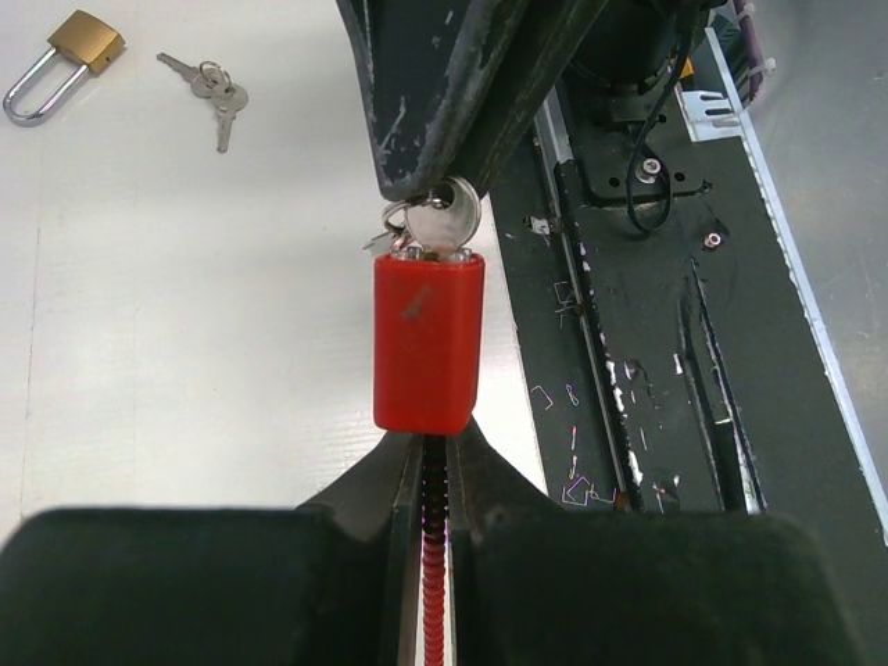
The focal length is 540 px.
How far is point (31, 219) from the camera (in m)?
0.278
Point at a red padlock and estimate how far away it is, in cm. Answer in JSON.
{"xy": [430, 301], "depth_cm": 8.9}
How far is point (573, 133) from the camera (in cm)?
31.3
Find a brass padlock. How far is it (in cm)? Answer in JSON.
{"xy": [85, 40], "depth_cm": 29.8}
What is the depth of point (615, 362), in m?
0.281
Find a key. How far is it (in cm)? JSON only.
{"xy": [232, 100], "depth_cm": 30.6}
